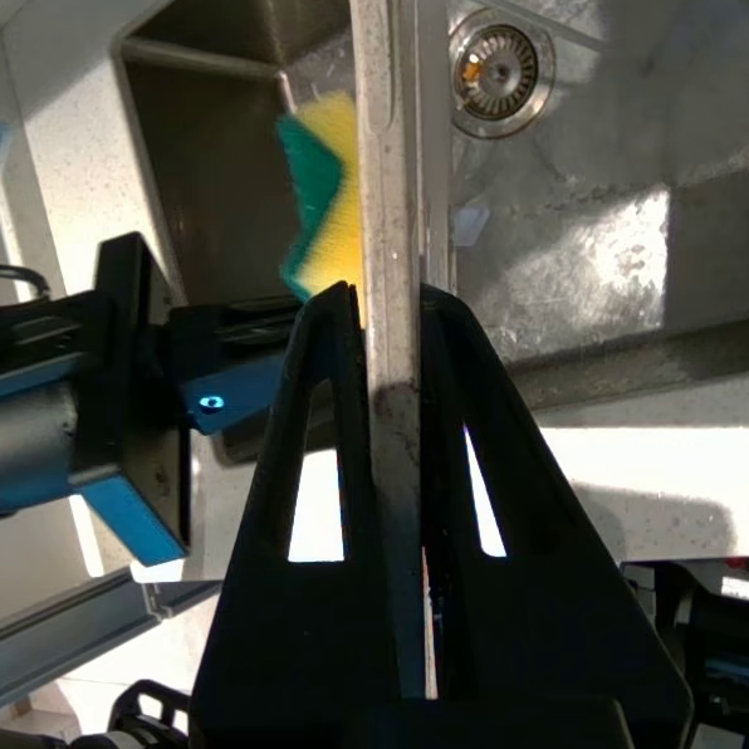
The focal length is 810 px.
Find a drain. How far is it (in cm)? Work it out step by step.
Pixel: (502, 59)
Opposite edges: (502, 16), (502, 136)
Size in the image = 136 − 16 = 120 px
True size ≈ 10.5 cm
Depth = focal length × true size ÷ size in the image = 810 × 10.5 ÷ 120 = 70.9 cm
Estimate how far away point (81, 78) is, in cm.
77.4
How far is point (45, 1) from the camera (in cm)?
78.3
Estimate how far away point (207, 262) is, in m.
0.76
